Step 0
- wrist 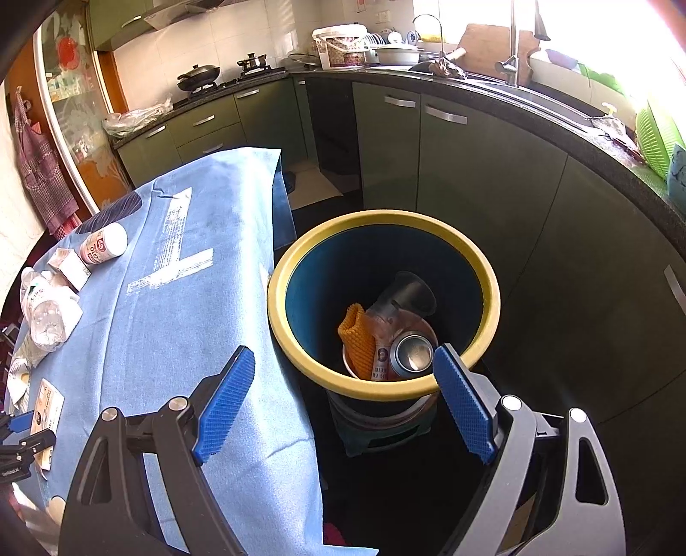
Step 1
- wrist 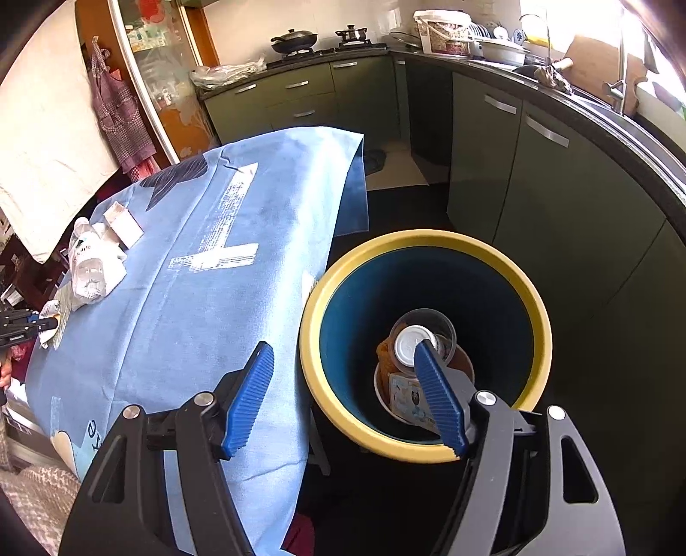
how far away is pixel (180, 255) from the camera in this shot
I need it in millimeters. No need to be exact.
264 mm
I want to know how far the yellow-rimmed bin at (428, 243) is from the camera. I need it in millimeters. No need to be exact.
279 mm
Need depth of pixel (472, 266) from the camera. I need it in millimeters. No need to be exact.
267 mm
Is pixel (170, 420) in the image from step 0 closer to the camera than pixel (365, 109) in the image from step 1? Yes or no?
yes
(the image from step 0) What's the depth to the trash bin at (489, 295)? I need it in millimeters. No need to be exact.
231 mm
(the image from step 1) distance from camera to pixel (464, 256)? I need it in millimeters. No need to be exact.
267 mm
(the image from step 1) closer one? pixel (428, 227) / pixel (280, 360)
pixel (280, 360)
